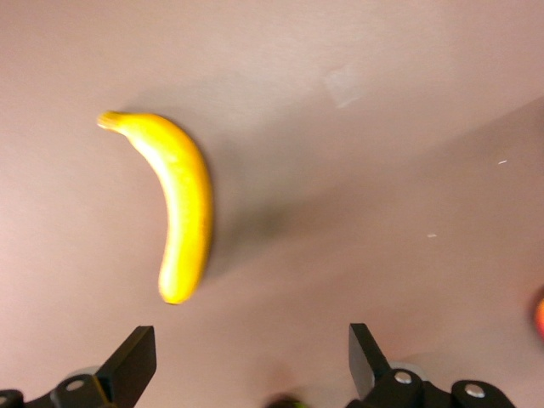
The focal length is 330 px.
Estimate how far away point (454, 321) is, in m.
0.35
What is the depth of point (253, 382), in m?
0.39
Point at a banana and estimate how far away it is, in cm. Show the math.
Position in the image: (177, 204)
Edge pixels: (141, 113), (202, 277)
Span in the image = sqrt((202 - 141)^2 + (277 - 113)^2) = 175 px
Actual span: about 16.1 cm
Depth = focal length * actual span / span in the image = 330 * 16.1 / 175 = 30.4 cm
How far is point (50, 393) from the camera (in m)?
0.10
